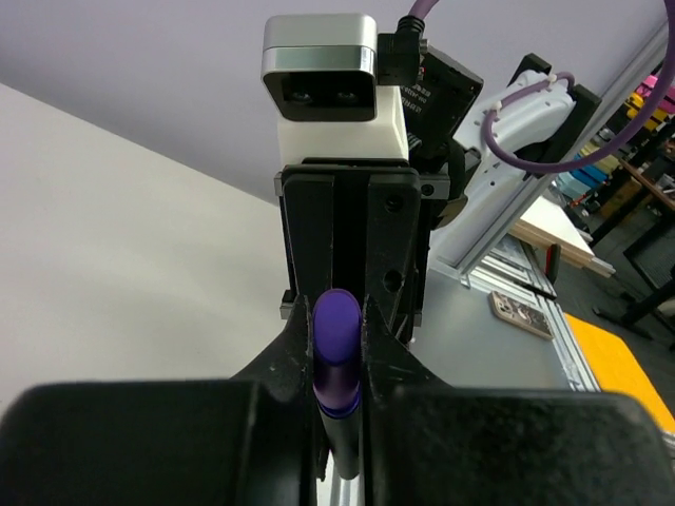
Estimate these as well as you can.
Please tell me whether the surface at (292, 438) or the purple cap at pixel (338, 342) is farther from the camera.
Between the surface at (292, 438) and the purple cap at pixel (338, 342), the object deeper in the scene is the purple cap at pixel (338, 342).
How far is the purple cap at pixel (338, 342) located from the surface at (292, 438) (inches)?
The straight-line distance between the purple cap at pixel (338, 342) and the surface at (292, 438) is 2.1 in.
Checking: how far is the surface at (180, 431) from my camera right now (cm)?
Looking through the camera, the surface at (180, 431) is about 3.2 cm away.
